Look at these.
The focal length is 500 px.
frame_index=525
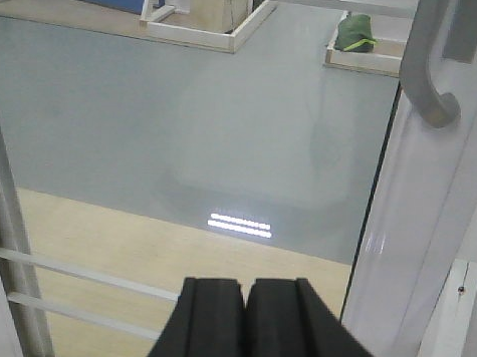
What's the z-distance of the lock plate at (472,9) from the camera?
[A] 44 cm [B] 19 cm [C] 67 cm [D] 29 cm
A
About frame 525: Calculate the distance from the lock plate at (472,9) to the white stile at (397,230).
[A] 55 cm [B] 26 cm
B
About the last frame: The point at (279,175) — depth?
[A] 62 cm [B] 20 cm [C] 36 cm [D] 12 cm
A
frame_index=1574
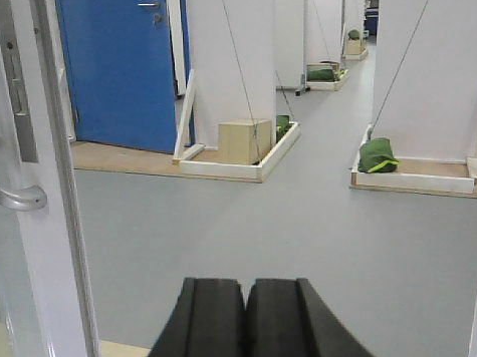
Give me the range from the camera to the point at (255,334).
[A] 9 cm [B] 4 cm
A
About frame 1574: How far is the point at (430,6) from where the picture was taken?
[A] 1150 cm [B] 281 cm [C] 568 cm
B
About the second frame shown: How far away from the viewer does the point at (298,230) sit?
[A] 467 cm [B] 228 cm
B
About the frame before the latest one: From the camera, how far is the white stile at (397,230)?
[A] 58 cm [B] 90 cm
A
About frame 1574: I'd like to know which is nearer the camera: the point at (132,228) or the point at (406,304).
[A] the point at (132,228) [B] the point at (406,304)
B
